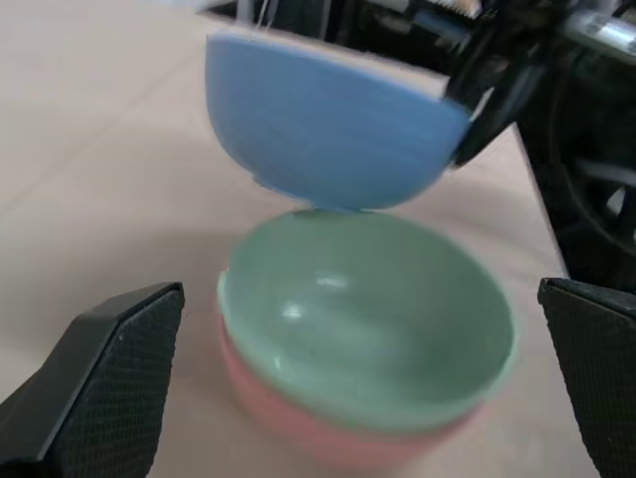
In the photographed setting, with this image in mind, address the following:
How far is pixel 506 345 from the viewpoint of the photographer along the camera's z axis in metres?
0.23

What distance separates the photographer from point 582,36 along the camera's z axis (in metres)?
0.25

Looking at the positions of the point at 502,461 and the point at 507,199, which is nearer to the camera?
the point at 502,461

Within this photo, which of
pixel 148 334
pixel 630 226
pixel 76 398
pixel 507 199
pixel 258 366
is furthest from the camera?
pixel 630 226

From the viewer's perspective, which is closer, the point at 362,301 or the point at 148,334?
the point at 148,334

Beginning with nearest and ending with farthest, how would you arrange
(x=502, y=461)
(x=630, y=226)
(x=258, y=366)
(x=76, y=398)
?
1. (x=76, y=398)
2. (x=258, y=366)
3. (x=502, y=461)
4. (x=630, y=226)

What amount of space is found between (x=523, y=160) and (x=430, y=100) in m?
0.40

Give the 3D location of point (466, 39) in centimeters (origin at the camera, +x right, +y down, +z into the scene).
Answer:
(7.8, -10.5, 27.9)

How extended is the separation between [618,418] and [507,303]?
17.1 cm

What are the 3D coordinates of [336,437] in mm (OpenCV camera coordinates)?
(7, 80, 208)

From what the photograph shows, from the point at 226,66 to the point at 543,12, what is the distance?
5.80 inches

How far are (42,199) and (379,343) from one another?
0.25m

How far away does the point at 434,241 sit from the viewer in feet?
0.92

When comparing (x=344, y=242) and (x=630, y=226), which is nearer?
(x=344, y=242)

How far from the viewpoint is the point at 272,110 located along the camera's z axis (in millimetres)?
228

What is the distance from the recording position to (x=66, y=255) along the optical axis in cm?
31.7

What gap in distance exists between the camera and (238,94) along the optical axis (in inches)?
9.18

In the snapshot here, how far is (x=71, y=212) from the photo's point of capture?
34.9 centimetres

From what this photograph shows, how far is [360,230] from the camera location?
29.1 cm

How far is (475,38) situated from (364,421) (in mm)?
193

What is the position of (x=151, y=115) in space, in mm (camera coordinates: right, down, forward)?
(-154, -114, 486)

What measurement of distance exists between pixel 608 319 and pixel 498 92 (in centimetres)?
19.6

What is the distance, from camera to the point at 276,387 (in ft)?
0.64
